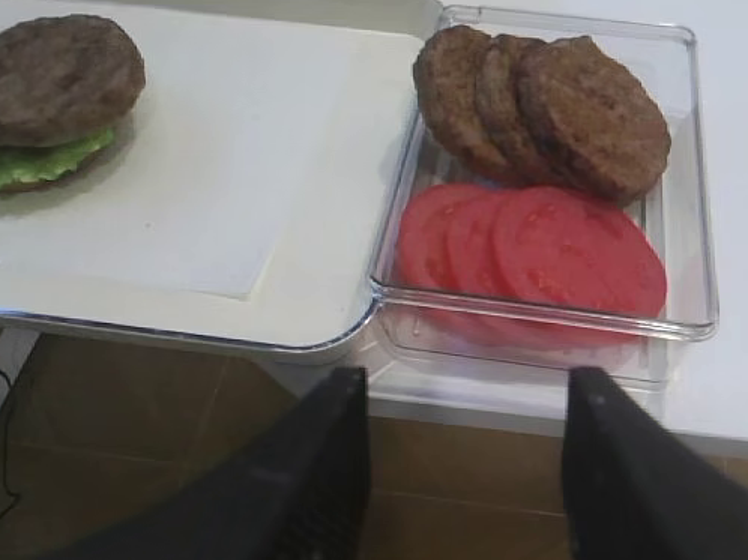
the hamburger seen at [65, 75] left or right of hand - left
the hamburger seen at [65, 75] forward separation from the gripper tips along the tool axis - 0.258 m
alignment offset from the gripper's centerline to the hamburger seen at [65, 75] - left by 0.188 m; up by 0.031 m
